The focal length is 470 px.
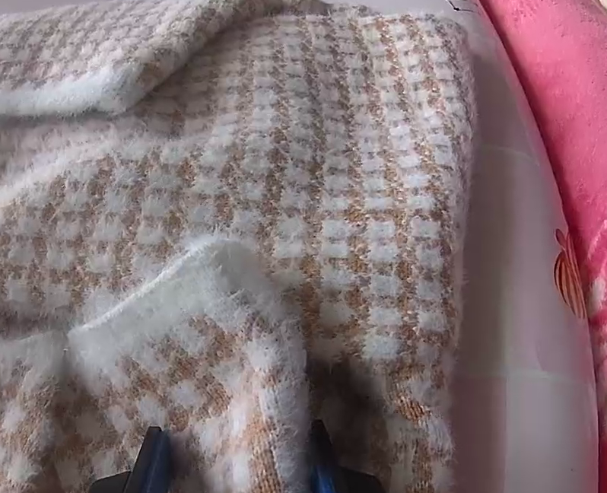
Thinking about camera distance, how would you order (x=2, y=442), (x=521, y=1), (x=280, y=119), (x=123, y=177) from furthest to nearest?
(x=521, y=1) > (x=280, y=119) > (x=123, y=177) > (x=2, y=442)

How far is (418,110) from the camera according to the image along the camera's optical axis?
17.9 centimetres

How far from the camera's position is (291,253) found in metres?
0.133

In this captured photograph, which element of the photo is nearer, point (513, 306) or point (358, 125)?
point (513, 306)

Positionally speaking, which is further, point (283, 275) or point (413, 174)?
point (413, 174)

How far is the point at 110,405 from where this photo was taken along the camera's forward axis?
4.60 inches

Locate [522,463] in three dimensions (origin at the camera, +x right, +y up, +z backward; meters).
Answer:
(0.068, -0.060, -0.118)

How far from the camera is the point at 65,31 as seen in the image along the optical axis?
195 millimetres

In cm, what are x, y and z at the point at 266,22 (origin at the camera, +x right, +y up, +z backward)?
(-1.4, 10.7, -20.5)

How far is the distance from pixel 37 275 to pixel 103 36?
0.421 feet

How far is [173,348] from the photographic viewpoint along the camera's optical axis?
110 millimetres

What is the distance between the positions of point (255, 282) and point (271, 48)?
4.94 inches

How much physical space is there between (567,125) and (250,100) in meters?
0.165

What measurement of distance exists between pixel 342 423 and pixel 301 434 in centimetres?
2.4

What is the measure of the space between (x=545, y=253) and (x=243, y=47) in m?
0.148

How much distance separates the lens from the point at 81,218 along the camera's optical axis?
0.132 m

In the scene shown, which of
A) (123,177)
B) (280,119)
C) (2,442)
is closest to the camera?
(2,442)

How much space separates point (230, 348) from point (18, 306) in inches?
2.72

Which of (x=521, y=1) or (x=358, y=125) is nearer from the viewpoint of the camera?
(x=358, y=125)

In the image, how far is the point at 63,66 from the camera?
0.586ft

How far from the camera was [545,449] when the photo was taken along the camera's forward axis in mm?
121

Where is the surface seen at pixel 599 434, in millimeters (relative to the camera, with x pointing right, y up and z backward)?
(115, -63, -140)

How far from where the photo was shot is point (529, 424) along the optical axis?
0.125 meters
